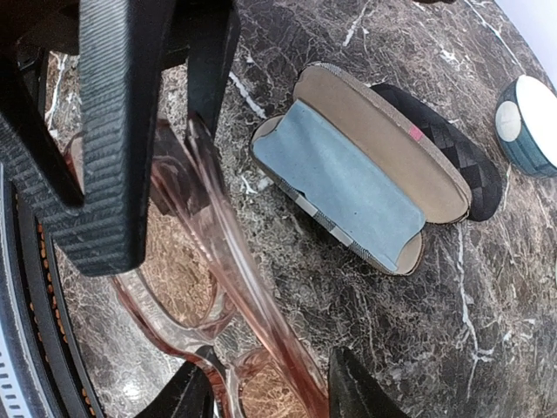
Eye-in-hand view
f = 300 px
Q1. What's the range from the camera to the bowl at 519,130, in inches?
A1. Depth: 8.2in.

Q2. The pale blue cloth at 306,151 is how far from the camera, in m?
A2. Close to 0.225m.

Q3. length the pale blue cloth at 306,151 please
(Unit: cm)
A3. I'd guess 13.8cm.

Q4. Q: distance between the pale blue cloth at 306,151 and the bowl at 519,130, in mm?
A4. I get 212mm.

